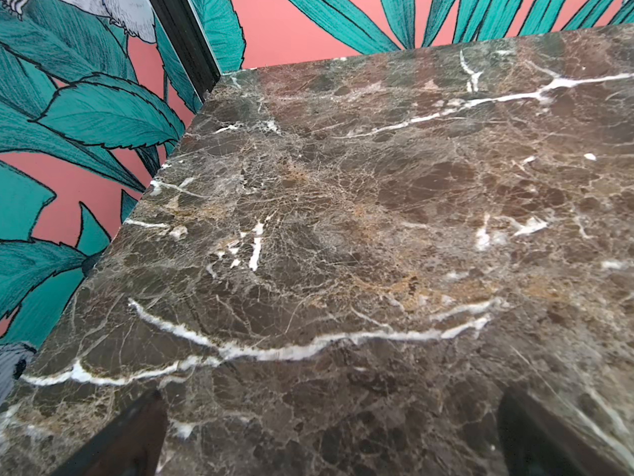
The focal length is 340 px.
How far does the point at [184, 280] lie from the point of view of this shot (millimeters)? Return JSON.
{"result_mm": 241}
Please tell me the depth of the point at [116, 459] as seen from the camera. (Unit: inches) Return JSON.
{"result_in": 3.1}
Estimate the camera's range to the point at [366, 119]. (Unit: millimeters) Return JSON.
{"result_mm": 298}
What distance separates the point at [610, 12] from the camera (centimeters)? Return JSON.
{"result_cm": 31.7}
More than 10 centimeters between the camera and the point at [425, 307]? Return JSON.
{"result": true}
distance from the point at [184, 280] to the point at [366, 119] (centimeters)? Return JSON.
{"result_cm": 19.6}
